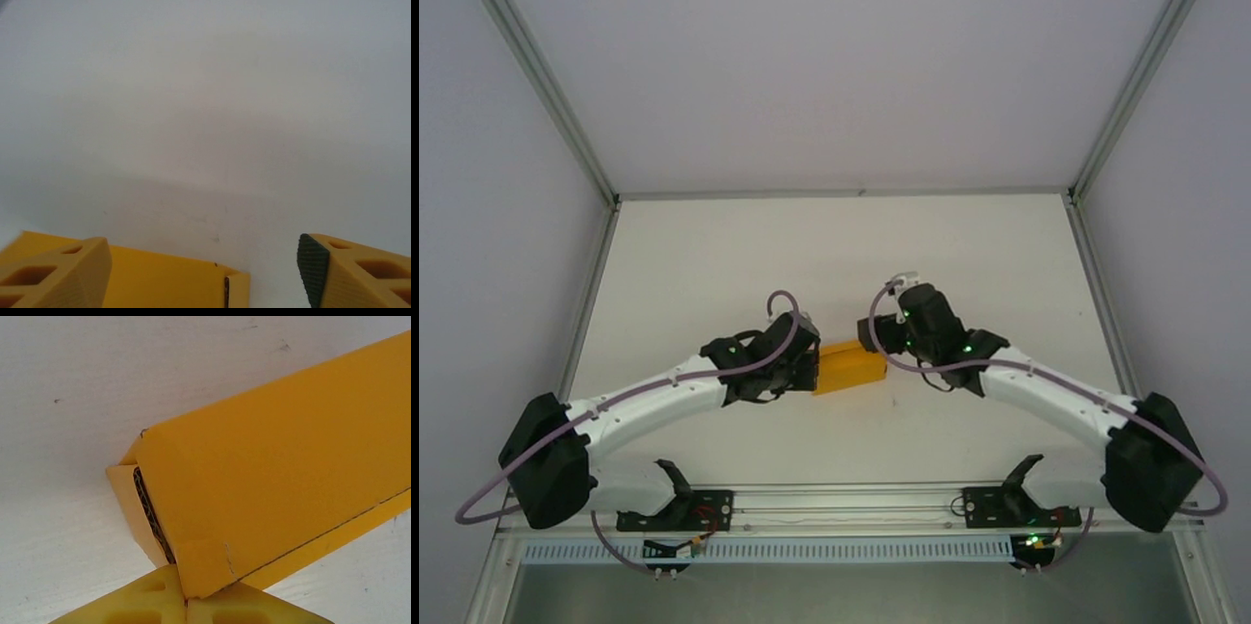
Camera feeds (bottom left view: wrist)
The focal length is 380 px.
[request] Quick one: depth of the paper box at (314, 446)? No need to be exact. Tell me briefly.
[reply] 9 centimetres from the camera.
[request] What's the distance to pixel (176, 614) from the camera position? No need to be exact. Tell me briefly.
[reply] Its depth is about 7 centimetres.
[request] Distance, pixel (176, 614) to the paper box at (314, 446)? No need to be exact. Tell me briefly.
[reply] Roughly 5 centimetres in a straight line.
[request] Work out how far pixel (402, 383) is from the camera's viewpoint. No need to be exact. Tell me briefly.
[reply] Its depth is about 11 centimetres.
